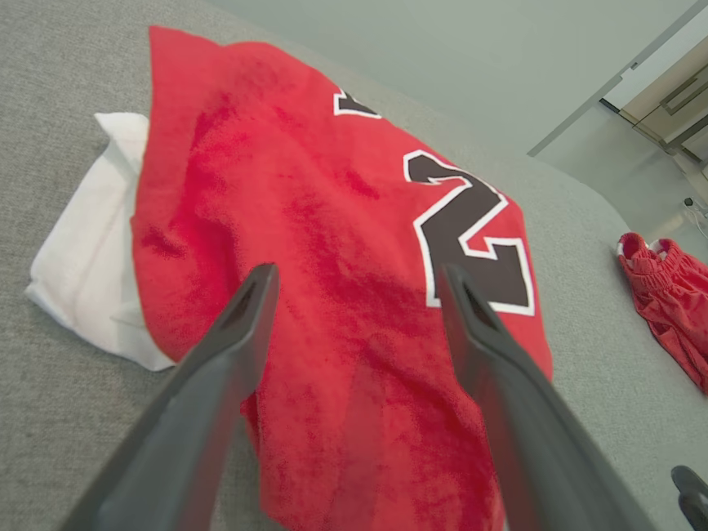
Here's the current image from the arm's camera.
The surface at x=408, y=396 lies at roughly 0.12 metres from the camera.
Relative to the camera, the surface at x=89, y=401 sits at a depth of 0.12 metres.
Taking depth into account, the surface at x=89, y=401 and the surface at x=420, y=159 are 0.14 metres apart.
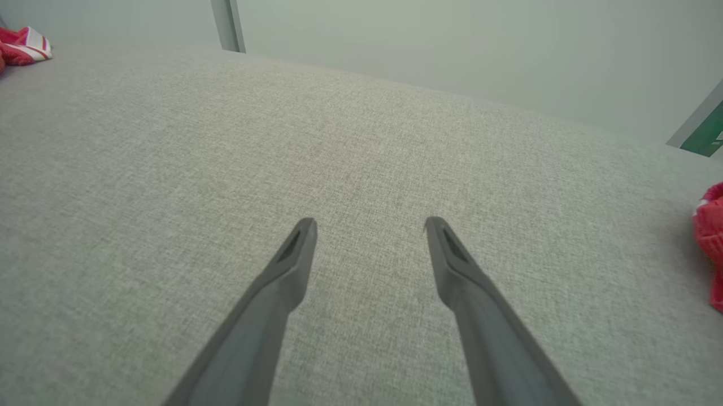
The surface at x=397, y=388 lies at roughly 0.10 metres from the camera.
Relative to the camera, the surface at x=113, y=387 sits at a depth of 0.09 metres.
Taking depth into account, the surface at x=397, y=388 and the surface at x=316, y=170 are 0.12 metres apart.
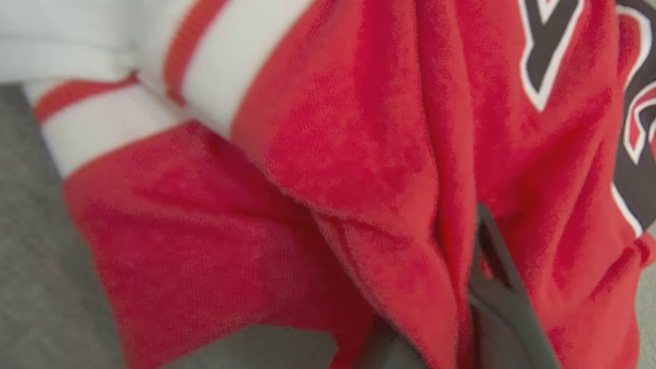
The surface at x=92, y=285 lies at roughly 0.09 metres from the camera.
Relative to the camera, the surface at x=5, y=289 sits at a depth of 0.09 metres.
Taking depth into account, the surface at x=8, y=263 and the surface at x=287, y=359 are 0.05 metres apart.
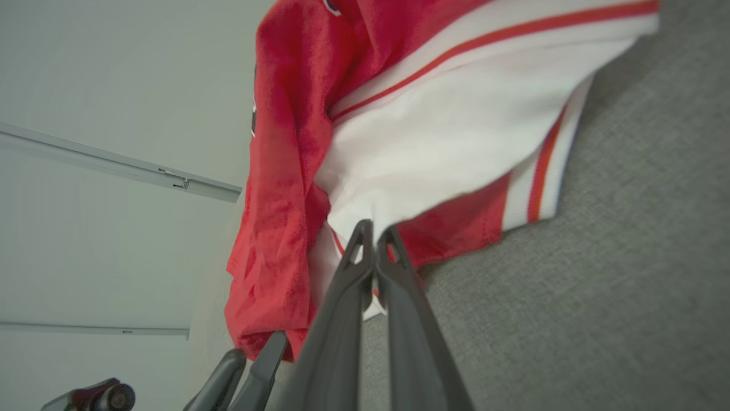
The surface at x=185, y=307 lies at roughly 1.18 metres from the camera.
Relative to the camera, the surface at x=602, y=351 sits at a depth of 0.08 metres.
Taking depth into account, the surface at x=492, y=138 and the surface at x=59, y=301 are 1.43 metres apart.
